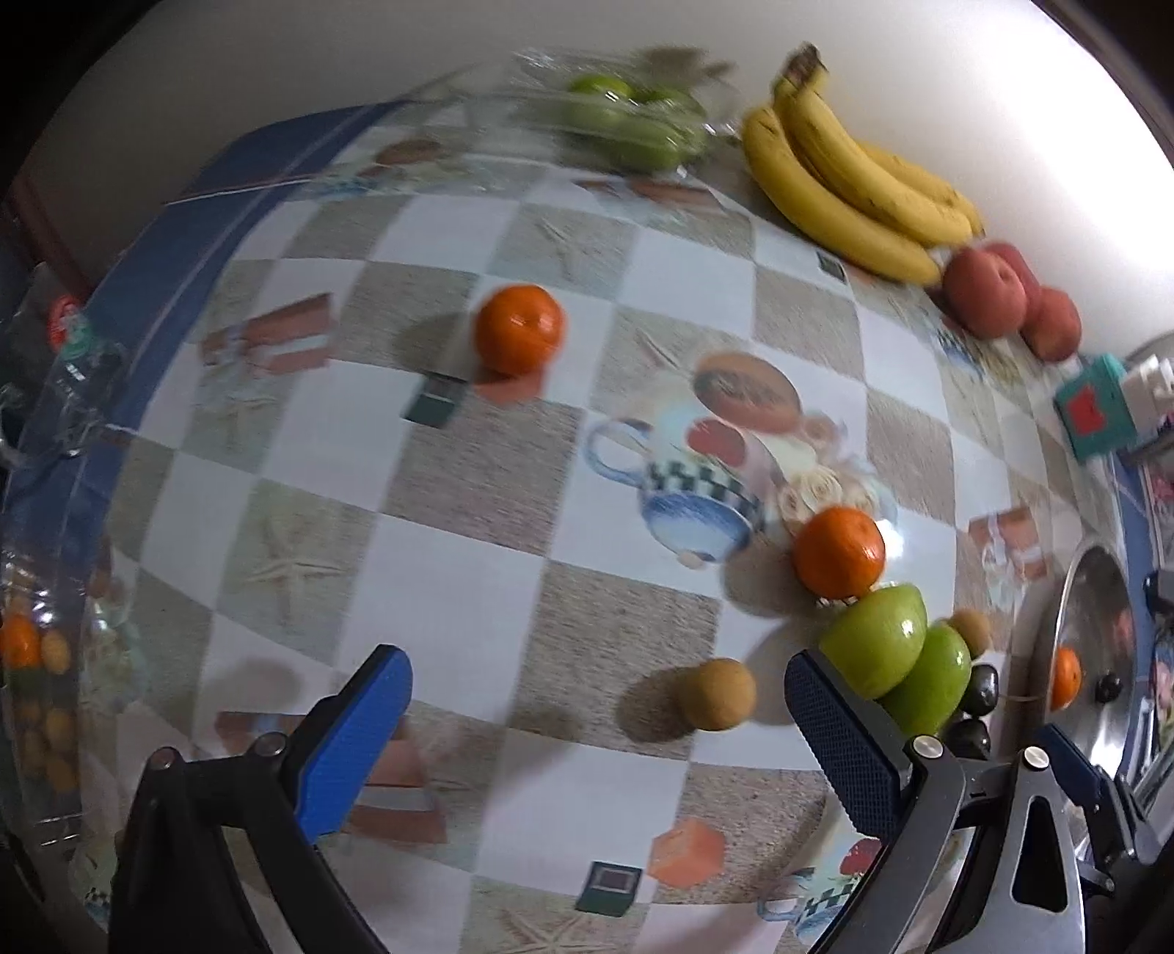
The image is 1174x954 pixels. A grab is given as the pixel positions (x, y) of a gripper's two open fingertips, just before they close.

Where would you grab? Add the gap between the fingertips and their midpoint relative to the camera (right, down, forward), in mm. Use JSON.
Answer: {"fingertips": [[688, 757], [729, 629]], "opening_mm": 48, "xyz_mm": [40, 62, 145]}

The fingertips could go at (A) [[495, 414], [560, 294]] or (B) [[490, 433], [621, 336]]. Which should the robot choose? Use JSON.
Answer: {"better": "A", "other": "slips"}

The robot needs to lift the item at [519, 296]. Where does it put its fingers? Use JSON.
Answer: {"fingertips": [[448, 353], [591, 341]]}

